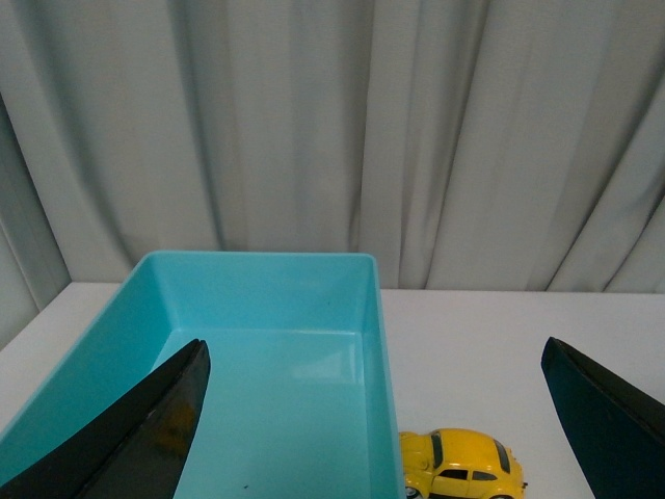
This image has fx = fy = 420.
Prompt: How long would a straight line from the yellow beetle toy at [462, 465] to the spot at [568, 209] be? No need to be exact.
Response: around 33 centimeters

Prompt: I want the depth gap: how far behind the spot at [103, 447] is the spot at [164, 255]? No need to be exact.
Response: around 36 centimeters

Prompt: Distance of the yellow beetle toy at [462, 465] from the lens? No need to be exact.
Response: around 30 centimeters

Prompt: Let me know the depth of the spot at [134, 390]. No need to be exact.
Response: around 8 centimeters

